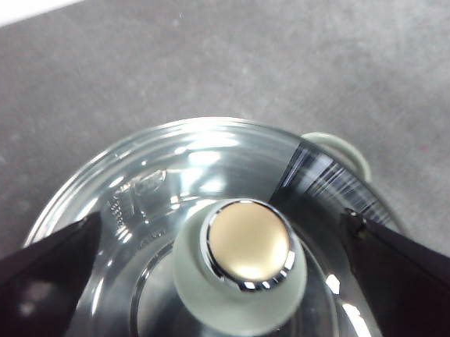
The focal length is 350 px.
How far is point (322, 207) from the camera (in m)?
0.281
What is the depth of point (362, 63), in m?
0.574
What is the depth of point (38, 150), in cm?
41.2
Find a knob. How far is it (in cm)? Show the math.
Location: (249, 243)
Edges: (173, 267), (305, 267)
Apparent span = 305 - 173 = 132 px
Real span ≈ 7.0 cm
Depth = focal length * real span / apparent span = 350 * 7.0 / 132 = 18.6 cm
